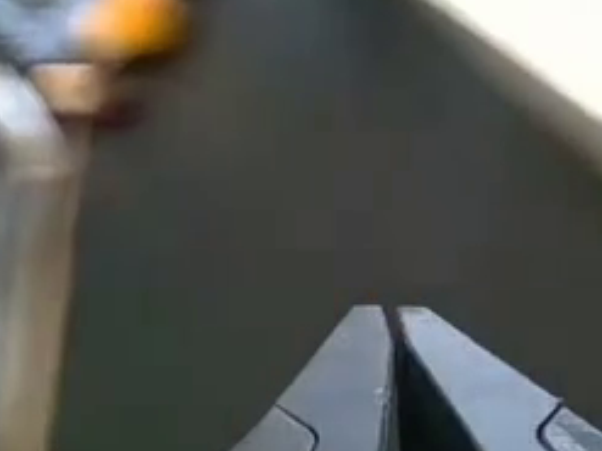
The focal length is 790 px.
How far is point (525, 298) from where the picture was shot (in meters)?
0.274

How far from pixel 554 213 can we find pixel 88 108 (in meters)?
0.485

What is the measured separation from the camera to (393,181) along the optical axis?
1.173 ft

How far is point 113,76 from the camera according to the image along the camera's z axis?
0.705m

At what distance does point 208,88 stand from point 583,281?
0.352 meters

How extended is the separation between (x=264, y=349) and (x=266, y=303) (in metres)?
0.026

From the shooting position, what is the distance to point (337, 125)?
415mm

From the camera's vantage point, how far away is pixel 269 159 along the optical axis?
0.443 metres

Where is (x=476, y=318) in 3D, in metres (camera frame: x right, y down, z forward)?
(0.063, 0.033, 0.283)

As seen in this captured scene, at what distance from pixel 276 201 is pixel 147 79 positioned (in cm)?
27.9

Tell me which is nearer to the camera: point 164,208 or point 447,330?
point 447,330

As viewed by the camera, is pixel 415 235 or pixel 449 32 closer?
pixel 415 235

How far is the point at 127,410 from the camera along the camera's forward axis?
0.398m

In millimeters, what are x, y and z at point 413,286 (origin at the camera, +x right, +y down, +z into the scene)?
(45, 24, 312)

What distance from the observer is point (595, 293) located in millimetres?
256

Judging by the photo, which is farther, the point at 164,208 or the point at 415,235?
the point at 164,208

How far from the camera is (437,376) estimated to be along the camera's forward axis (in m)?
0.082

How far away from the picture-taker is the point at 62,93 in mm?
686

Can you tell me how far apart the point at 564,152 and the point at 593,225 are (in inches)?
1.58

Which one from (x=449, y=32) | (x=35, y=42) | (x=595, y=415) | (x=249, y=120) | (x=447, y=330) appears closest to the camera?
(x=447, y=330)

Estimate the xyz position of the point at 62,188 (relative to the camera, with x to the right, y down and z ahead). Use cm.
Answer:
(-18.8, -2.9, 63.7)

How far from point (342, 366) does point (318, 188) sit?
0.312 meters

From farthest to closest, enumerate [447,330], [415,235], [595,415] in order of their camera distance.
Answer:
1. [415,235]
2. [595,415]
3. [447,330]
